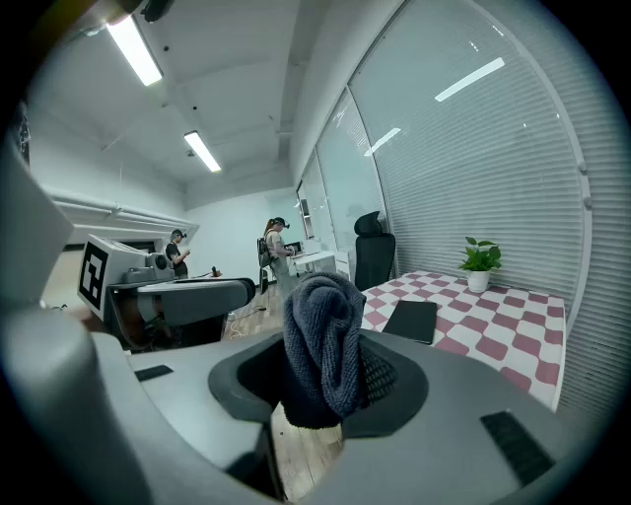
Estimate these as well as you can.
(1) From this vantage point, how far off is the cloth at [324, 339]?
Solution: Around 78 mm.
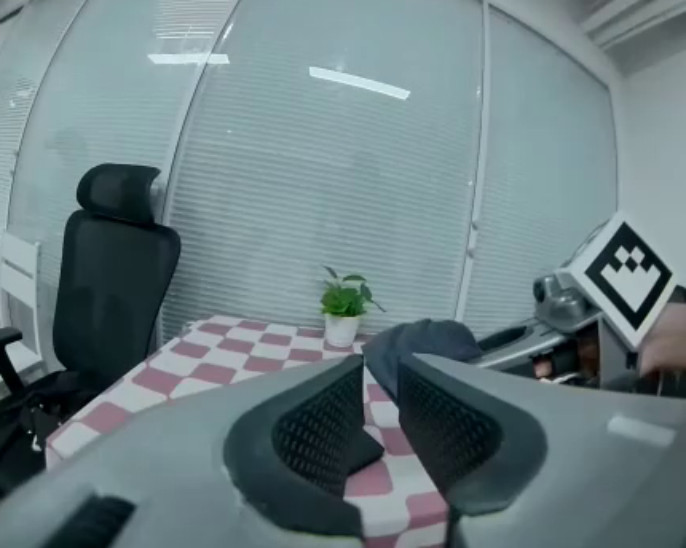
(2) From this vantage point, how far off is the surface at [284, 77]?
Solution: Around 690 mm.
